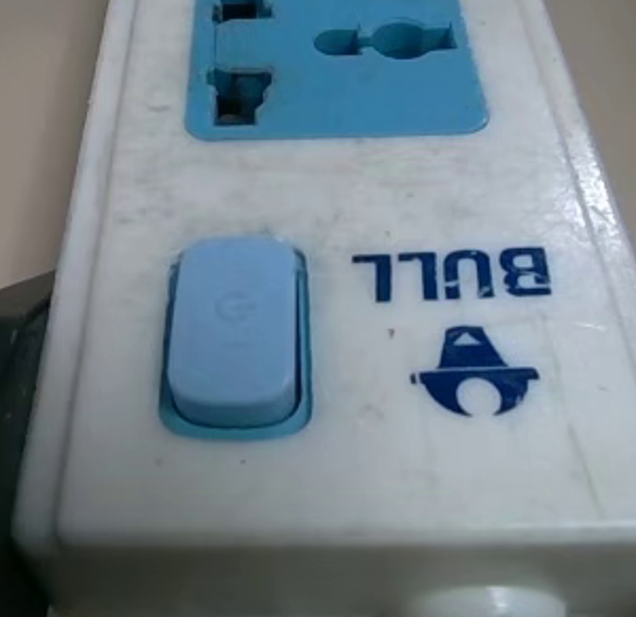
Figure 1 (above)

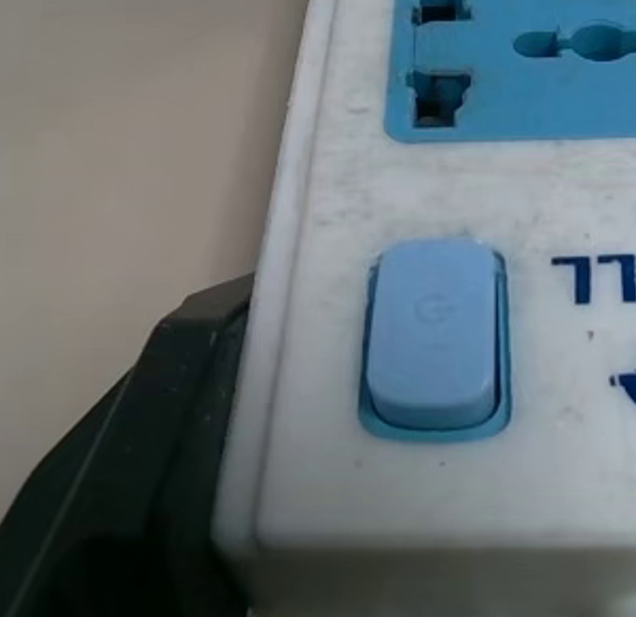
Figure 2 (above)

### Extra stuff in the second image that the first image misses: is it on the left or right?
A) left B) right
A

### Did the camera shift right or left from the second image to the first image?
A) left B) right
B

